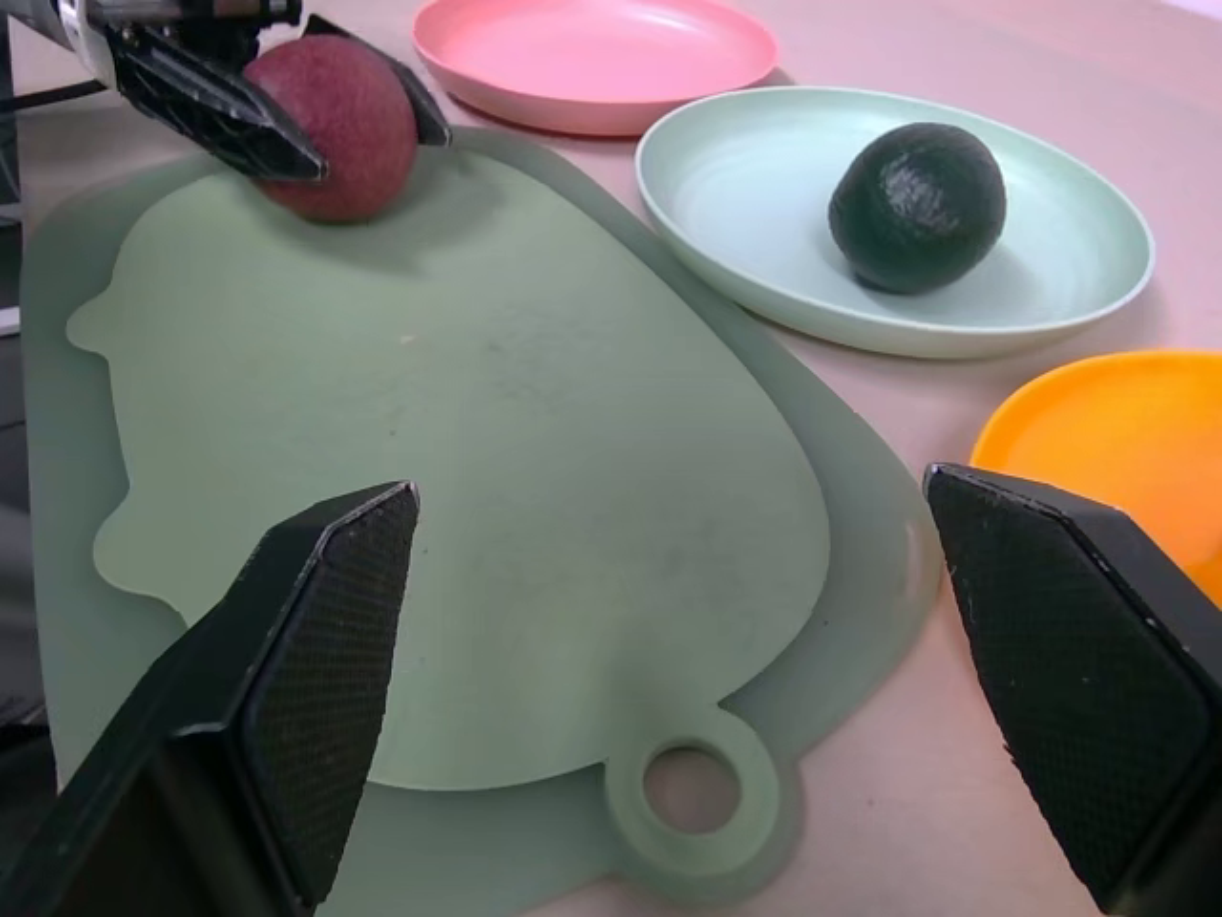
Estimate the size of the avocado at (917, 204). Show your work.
Physical size: about 5.3 cm
Edges: (876, 139), (963, 276)
Size in pixels = sqrt((963 - 876)^2 + (276 - 139)^2) = 162 px
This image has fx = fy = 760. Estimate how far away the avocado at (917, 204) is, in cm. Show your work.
Depth = focal length * physical size / size in pixels = 760 * 5.3 / 162 = 24.9 cm
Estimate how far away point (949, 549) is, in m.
0.097
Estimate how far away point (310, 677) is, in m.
0.066
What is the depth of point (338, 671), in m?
0.072
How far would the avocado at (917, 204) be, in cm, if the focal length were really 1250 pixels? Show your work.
Depth = focal length * physical size / size in pixels = 1250 * 5.3 / 162 = 40.9 cm
